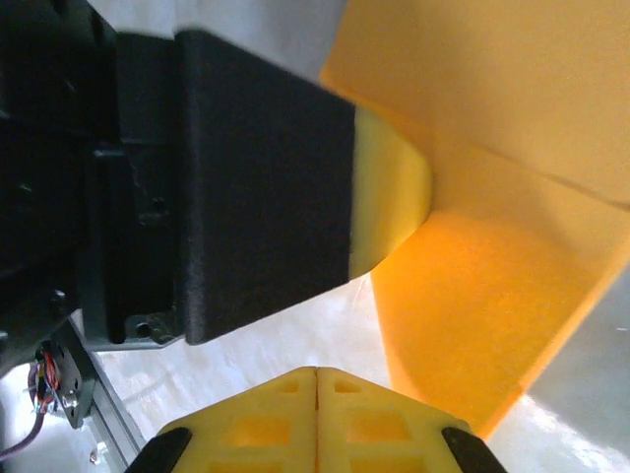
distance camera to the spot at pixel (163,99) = 7.2 cm
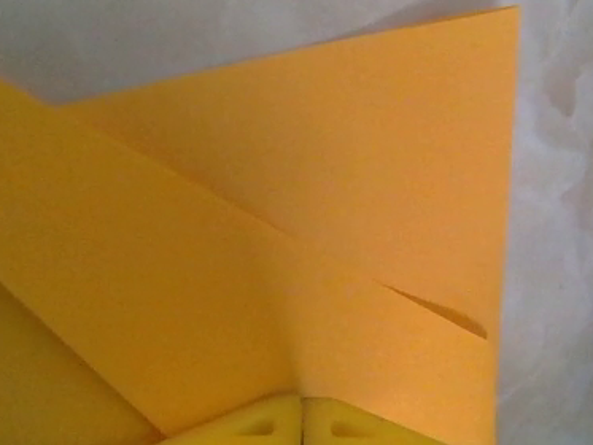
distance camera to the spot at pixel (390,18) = 8.5 cm
